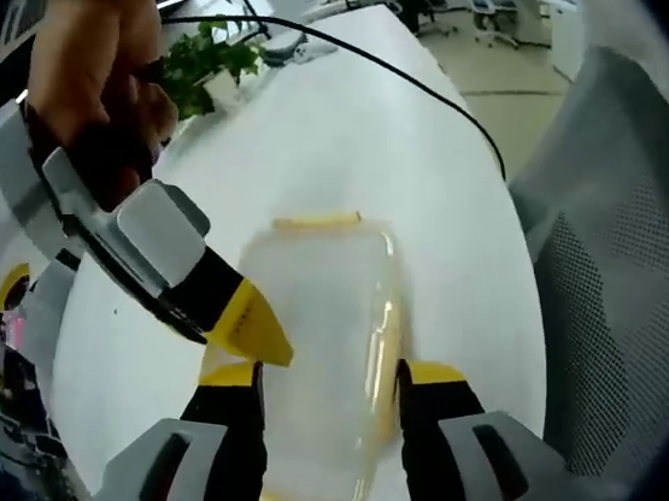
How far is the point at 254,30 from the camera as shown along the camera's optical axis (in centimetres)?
142.3

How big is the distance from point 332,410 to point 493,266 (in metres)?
0.168

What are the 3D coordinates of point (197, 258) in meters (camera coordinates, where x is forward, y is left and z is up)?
(0.069, 0.041, -0.003)

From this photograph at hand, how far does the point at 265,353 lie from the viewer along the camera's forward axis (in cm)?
9.4

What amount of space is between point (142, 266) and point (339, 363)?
162 mm

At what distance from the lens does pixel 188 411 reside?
6.1 cm

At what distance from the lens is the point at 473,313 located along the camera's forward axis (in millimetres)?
167

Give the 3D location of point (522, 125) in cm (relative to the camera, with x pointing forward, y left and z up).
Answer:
(118.4, -123.8, 80.2)

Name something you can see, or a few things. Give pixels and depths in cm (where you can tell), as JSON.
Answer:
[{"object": "potted plant", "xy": [207, 63], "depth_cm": 44.5}, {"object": "yellow latch", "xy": [316, 220], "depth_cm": 26.3}, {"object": "clear plastic container", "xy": [320, 370]}, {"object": "black cable", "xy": [414, 80]}]

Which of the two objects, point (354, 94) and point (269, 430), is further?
point (354, 94)

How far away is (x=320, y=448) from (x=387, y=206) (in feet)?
0.731

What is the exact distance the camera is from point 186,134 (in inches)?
25.73

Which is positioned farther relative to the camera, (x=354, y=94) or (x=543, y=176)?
(x=354, y=94)

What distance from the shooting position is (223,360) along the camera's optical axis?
209 millimetres

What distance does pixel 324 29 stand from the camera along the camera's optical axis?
837 millimetres

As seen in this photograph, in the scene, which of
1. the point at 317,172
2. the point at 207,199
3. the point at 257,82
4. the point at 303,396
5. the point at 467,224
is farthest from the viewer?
the point at 257,82

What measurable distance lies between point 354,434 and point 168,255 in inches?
6.80

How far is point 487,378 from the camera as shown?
0.140 meters
